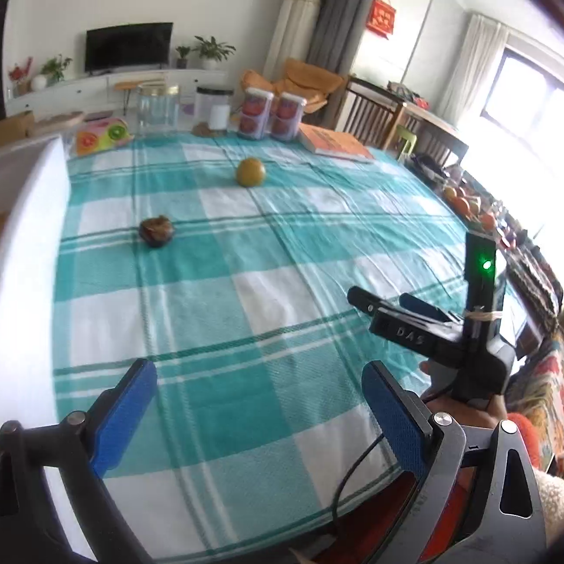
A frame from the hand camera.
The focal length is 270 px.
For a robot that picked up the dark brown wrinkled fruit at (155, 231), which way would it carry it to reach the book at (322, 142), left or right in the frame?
Right
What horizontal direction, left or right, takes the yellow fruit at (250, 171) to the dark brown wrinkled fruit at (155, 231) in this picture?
Left
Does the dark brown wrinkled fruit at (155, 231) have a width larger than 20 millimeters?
Yes
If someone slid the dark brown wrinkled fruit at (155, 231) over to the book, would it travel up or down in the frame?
Up
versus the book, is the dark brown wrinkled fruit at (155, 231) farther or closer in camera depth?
Closer
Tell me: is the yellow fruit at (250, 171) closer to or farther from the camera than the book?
Closer
